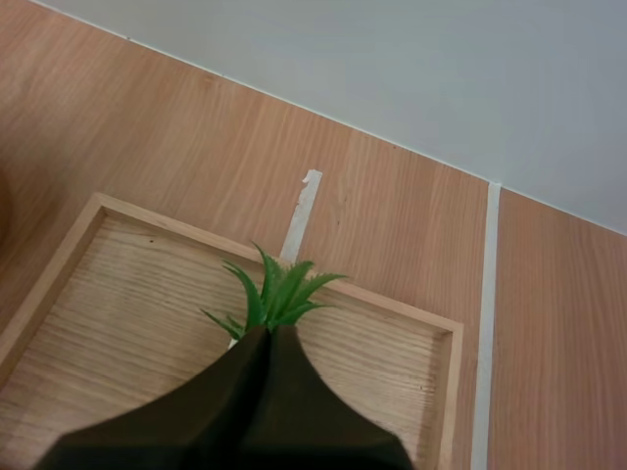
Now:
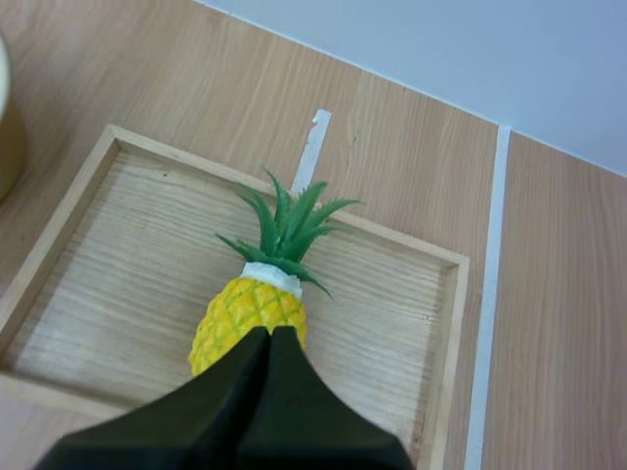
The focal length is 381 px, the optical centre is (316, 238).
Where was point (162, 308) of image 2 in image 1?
[142, 385]
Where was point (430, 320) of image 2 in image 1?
[424, 390]
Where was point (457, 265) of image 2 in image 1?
[450, 332]
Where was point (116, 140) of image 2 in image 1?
[102, 208]
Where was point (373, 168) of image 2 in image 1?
[364, 229]
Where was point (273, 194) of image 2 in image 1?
[262, 261]
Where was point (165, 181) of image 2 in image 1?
[150, 247]
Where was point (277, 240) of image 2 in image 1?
[264, 318]
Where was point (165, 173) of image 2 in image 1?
[151, 239]
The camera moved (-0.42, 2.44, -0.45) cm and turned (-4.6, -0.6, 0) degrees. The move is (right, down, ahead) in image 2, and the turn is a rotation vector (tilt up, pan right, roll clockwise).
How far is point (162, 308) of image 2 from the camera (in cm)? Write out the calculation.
In image 1: (142, 385)
Lens distortion: small
Without the rotation = (142, 385) rotated by (4.6, 0.6, 0) degrees = (151, 350)
Parallax in y = 350 − 308 = 42 px
Pixels from centre = 350 − 238 = 112 px
Depth = (focal length × move down − pixels from centre × move ahead) ÷ parallax = (381 × 2.44 − 112 × (-0.45)) ÷ 42 = (929.64 − (-50.4)) ÷ 42 = 980.04 ÷ 42 = 23.3 cm
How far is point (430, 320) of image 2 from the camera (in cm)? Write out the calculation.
In image 1: (424, 390)
Lens distortion: small
Without the rotation = (424, 390) rotated by (4.6, 0.6, 0) degrees = (425, 356)
Parallax in y = 356 − 320 = 36 px
Pixels from centre = 356 − 238 = 118 px
Depth = (focal length × move down − pixels from centre × move ahead) ÷ parallax = (381 × 2.44 − 118 × (-0.45)) ÷ 36 = (929.64 − (-53.1)) ÷ 36 = 982.74 ÷ 36 = 27.3 cm
